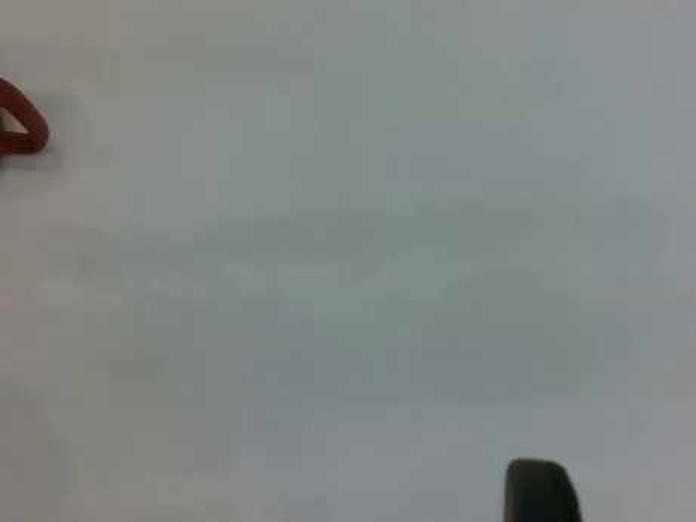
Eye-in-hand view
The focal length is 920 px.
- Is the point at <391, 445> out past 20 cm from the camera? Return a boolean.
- true
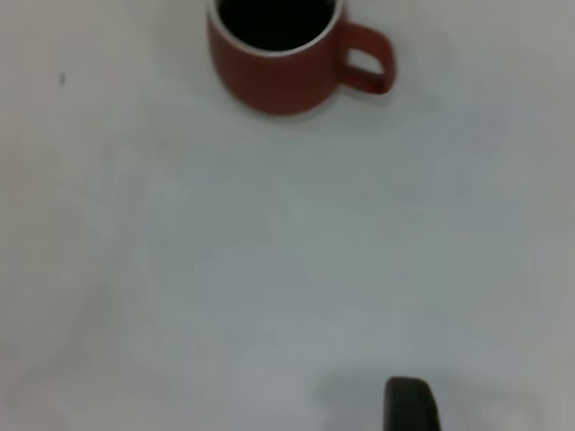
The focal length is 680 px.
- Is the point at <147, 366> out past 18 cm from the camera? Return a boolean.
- true
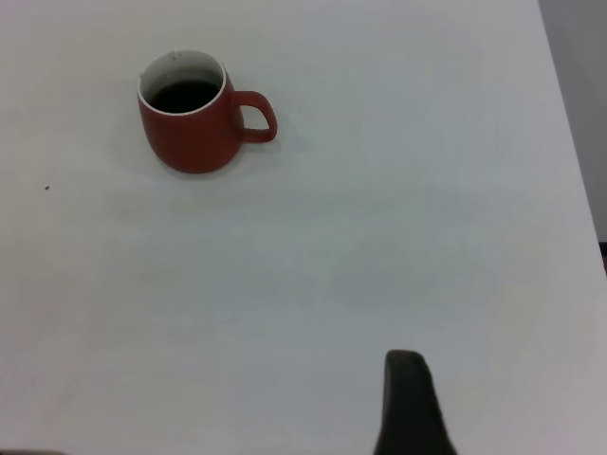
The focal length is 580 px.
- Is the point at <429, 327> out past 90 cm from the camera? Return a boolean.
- false
